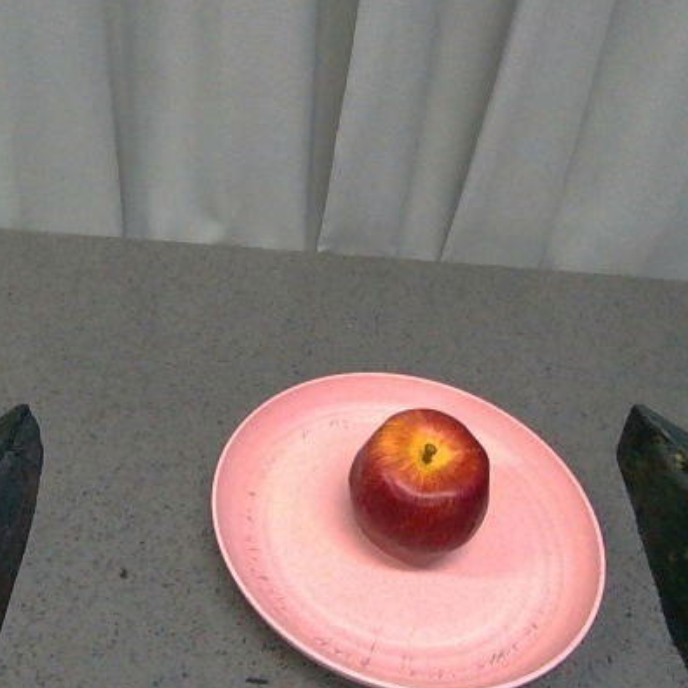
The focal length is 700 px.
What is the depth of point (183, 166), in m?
0.68
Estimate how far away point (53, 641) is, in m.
0.36
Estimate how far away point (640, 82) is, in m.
0.61
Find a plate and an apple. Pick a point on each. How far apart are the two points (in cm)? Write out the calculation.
Plate: pixel (478, 622), depth ≈ 37.6 cm
Apple: pixel (420, 472), depth ≈ 37.2 cm
Gap across the image ≈ 9.0 cm
Depth gap = 37.6 - 37.2 = 0.4 cm
Straight-line distance = √(gap across the image² + depth gap²) = √(9.0² + 0.4²) = 9.0 cm
